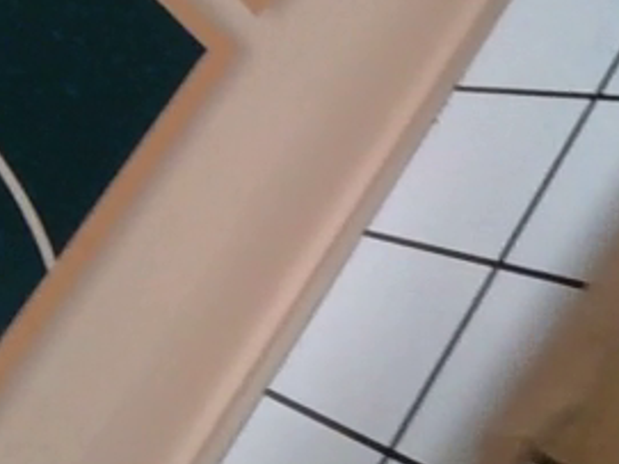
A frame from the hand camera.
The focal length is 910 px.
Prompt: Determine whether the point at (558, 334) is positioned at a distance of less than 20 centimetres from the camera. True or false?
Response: false

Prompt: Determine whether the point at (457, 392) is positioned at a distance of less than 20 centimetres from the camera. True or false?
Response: false

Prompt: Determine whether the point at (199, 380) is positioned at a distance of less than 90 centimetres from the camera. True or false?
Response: true

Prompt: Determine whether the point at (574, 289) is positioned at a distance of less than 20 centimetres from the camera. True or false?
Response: false

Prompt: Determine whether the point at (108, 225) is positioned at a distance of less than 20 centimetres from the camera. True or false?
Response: false

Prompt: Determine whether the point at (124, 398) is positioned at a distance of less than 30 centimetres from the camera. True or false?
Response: false

